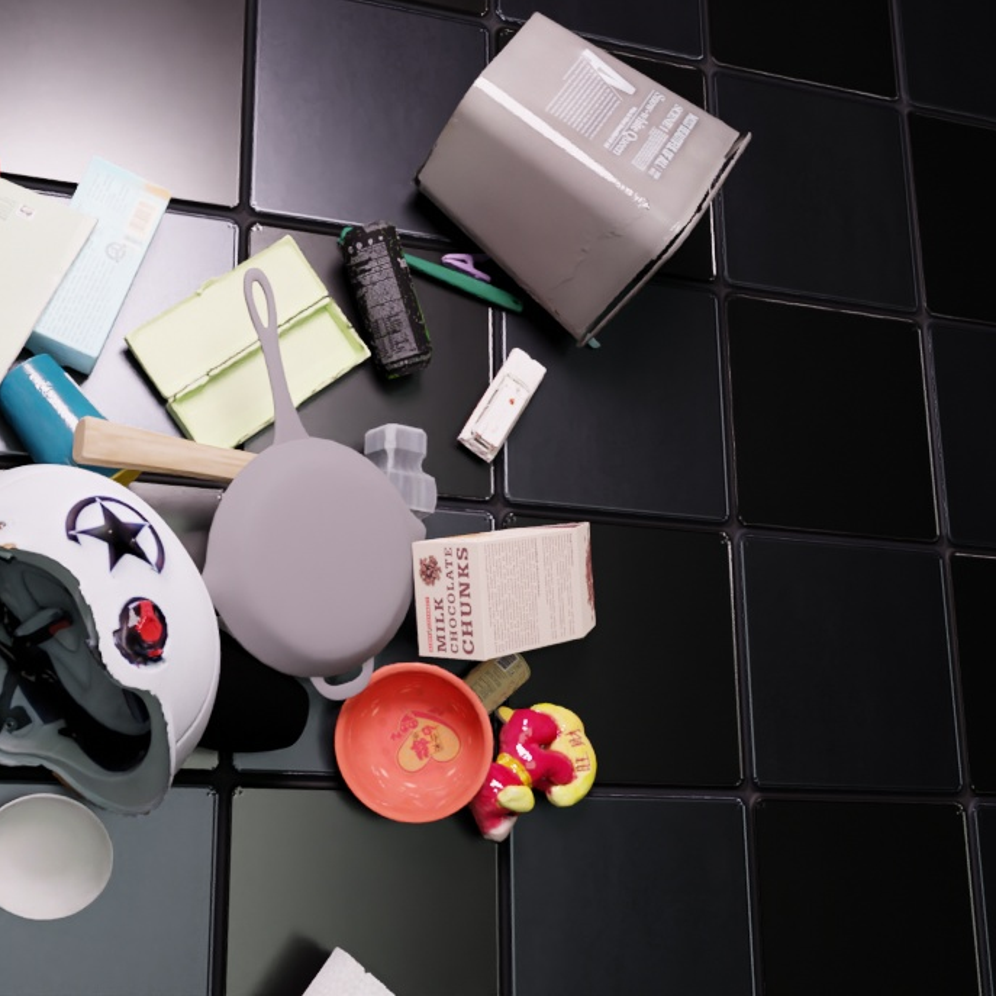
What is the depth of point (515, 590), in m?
1.115
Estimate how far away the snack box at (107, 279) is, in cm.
112.7
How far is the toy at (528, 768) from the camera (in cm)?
114.4
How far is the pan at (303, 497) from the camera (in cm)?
107.0
